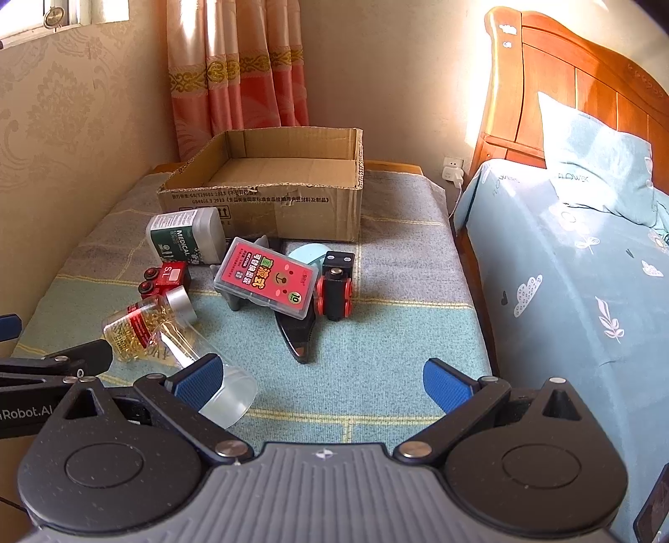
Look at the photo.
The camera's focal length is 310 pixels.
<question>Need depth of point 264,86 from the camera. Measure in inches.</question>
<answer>Depth: 26.9 inches.</answer>
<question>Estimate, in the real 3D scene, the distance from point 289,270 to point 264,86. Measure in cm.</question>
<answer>About 65.7 centimeters.</answer>
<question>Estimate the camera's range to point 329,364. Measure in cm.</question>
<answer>Estimated at 26.5 centimeters.</answer>
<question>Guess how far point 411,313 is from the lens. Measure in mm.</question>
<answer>I'd estimate 304 millimeters.</answer>
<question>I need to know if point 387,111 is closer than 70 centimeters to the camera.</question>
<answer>No</answer>
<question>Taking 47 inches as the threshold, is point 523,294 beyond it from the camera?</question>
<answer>No</answer>
